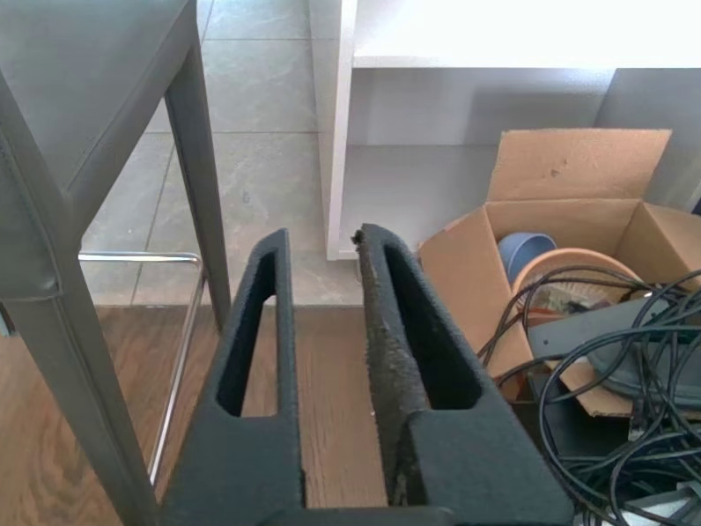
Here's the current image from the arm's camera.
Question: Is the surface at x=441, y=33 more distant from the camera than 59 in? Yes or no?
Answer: no

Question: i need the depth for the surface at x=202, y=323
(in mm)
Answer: 954

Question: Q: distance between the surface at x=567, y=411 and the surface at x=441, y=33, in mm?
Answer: 494

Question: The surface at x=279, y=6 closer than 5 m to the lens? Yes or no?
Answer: yes

